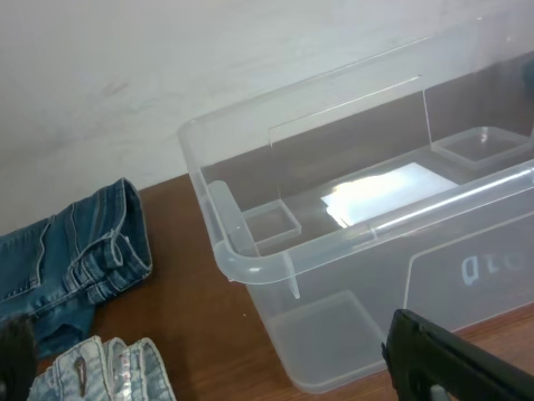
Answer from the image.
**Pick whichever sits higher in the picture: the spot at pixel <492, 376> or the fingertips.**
The fingertips

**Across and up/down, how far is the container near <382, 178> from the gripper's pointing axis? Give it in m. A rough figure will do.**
Right by 0.20 m, then down by 0.09 m

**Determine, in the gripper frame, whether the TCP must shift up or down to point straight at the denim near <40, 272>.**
Down

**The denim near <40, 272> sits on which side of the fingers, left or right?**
Left

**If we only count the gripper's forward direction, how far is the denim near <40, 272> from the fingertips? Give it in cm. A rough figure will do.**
About 26 cm

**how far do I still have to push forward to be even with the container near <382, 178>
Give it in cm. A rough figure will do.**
About 34 cm

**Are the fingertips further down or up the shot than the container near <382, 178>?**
Down

